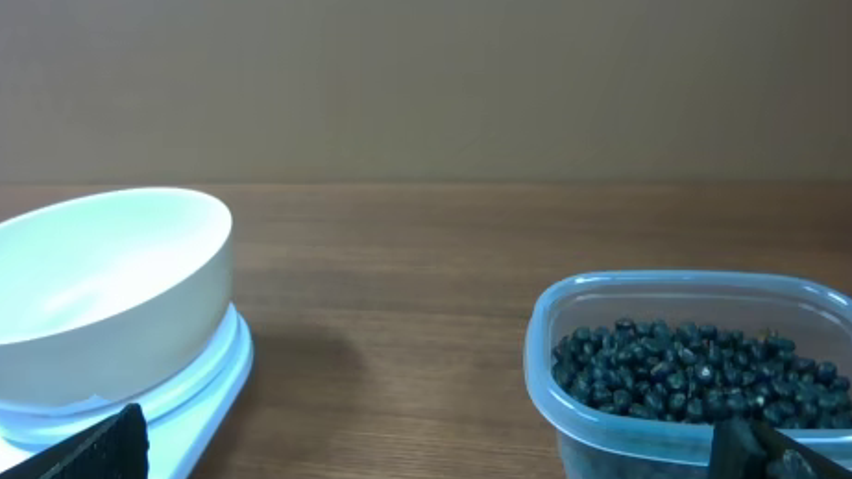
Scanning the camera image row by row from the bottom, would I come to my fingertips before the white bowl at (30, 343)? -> Yes.
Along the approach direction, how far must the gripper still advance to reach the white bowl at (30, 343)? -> 141 mm or so.
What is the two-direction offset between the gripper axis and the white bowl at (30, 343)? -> Move 178 mm left and 81 mm down.
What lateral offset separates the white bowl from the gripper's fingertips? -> About 178 mm left.
